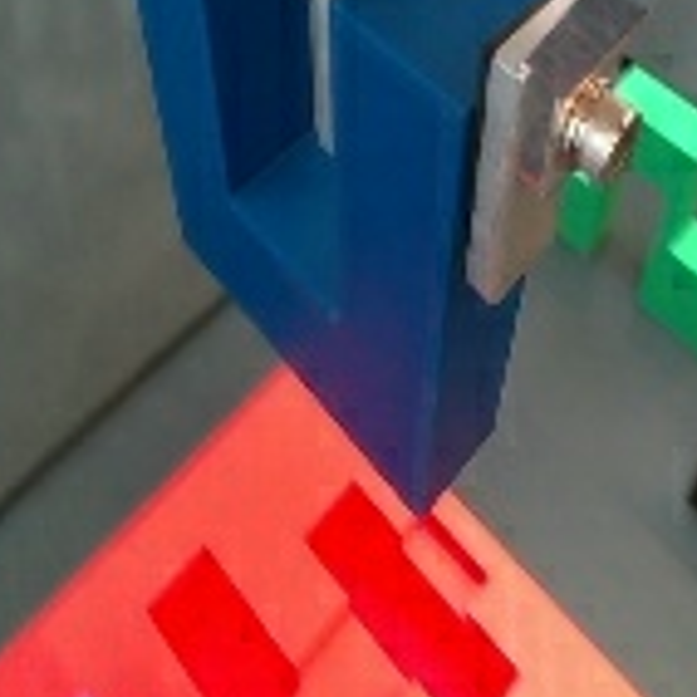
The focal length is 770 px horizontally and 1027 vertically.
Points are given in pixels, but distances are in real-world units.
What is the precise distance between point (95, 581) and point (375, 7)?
0.285 meters

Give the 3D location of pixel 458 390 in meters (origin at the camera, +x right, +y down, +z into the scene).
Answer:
(0.025, 0.007, 0.171)

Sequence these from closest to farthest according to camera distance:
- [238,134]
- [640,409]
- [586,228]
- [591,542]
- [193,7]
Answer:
[193,7] → [238,134] → [591,542] → [640,409] → [586,228]

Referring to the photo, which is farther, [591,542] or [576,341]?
[576,341]

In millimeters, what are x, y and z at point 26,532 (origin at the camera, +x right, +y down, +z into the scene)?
(-177, 76, 431)

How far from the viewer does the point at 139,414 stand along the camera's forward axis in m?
0.464

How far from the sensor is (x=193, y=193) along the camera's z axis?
216 mm

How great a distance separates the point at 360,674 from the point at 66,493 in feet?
0.645

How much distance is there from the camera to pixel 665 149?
43.2 centimetres

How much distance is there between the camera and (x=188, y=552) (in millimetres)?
364

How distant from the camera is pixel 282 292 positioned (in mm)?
199

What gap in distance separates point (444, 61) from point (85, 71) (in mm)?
375

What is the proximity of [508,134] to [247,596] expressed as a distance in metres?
0.271

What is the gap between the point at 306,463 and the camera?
38.5cm

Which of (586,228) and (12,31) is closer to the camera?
(12,31)

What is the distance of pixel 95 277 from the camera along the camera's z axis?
0.455 m

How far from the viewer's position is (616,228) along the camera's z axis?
1.745 ft

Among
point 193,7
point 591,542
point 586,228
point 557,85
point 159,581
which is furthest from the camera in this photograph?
point 586,228

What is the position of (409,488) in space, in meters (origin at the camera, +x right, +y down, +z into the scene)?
(0.015, 0.026, 0.189)

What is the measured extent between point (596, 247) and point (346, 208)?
40.8 centimetres

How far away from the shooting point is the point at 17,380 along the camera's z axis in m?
0.434

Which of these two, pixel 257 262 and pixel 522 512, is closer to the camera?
pixel 257 262
